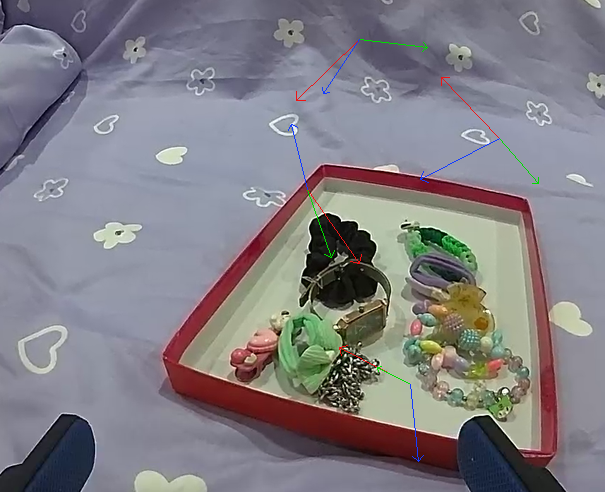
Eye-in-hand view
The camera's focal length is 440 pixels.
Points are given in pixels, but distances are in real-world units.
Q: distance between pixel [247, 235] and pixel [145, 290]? 9.9 centimeters.
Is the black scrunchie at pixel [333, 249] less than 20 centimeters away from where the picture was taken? No.
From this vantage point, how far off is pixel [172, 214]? 38.9 centimeters.
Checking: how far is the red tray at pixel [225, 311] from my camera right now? 28.3 centimeters.
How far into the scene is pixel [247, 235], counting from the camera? 36.4 centimeters.
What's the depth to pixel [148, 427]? 20.8 centimeters.
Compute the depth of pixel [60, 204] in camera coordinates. 40.7 centimeters.
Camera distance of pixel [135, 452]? 19.4 centimeters.
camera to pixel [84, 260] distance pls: 33.4 centimeters.
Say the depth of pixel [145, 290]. 30.5 centimeters.
